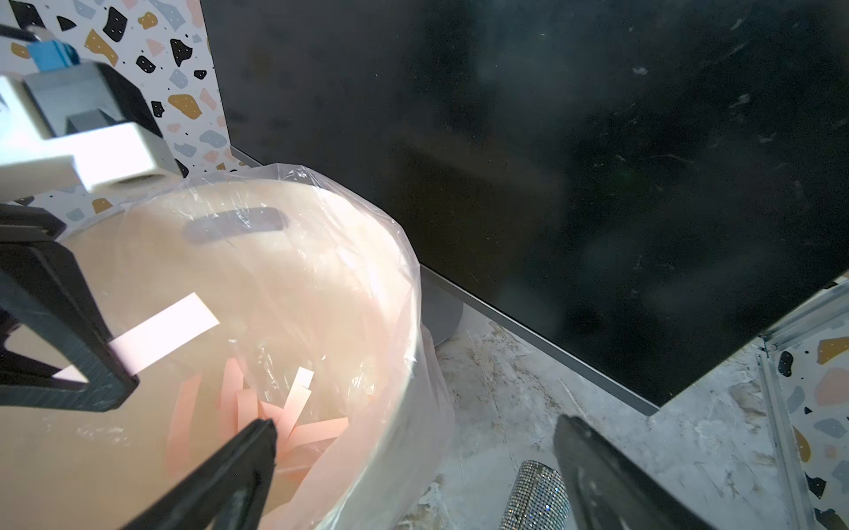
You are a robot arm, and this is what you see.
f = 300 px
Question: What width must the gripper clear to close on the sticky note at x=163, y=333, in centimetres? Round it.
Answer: 2 cm wide.

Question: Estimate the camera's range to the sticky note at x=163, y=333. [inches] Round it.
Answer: 6 in, roughly.

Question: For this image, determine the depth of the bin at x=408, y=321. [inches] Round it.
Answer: Approximately 7 in.

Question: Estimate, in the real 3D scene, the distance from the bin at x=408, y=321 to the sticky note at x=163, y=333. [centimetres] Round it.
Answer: Just about 13 cm.

